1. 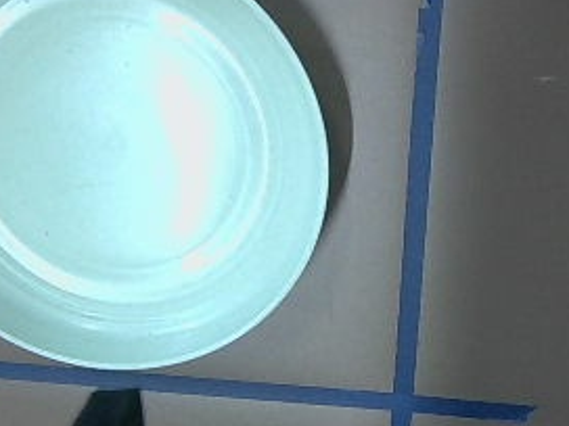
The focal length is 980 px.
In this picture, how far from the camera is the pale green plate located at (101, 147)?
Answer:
0.443 m
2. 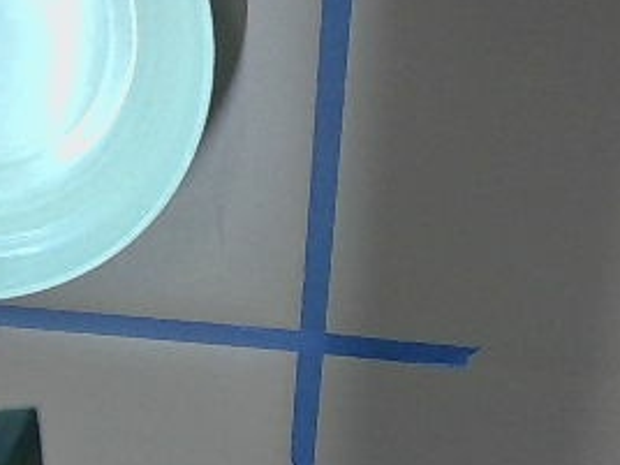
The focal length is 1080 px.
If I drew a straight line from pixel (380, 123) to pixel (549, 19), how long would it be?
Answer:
0.067 m
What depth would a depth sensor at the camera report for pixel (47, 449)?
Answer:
0.456 m
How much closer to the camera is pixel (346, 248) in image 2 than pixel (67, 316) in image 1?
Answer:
0.067 m
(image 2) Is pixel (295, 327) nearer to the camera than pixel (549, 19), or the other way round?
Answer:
Pixel (549, 19)
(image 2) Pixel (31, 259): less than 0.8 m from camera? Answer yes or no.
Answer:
Yes
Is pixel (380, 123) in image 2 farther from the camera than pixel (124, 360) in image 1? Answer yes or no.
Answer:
No
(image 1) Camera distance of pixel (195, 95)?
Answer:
0.426 m
